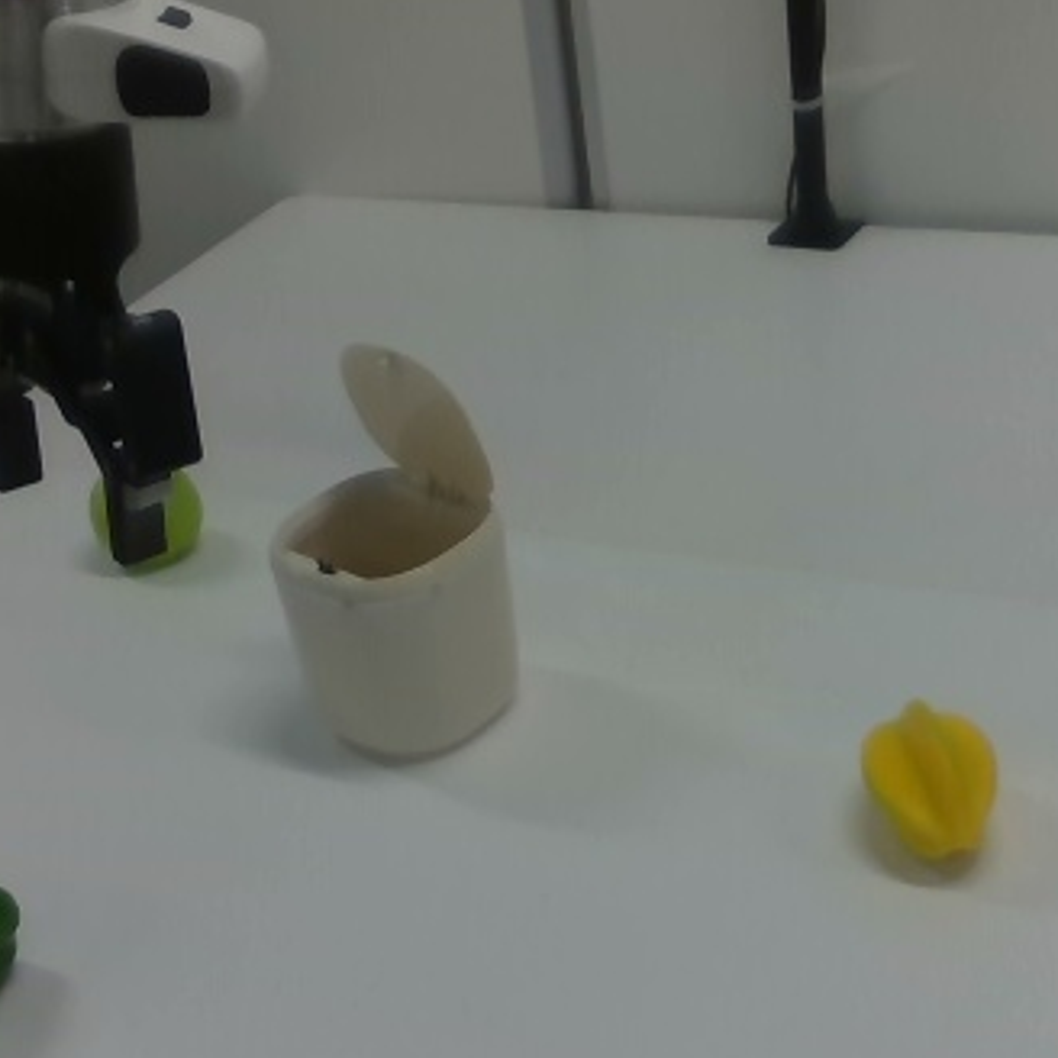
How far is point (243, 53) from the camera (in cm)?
69.1
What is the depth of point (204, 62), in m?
0.677
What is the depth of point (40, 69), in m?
0.671
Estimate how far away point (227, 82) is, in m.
0.680
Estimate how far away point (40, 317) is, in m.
0.739
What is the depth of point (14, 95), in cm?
67.3
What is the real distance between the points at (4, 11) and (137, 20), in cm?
4.5
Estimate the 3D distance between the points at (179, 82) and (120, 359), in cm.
9.9
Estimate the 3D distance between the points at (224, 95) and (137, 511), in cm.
16.1
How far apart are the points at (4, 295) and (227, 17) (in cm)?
13.7
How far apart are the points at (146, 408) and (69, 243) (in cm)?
6.5
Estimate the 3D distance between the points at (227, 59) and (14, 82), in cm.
7.3
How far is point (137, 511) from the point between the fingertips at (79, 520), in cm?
6.2
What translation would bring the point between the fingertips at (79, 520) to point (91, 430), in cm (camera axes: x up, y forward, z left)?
3.0, -6.1, -1.9
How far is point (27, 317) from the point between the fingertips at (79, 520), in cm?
9.2
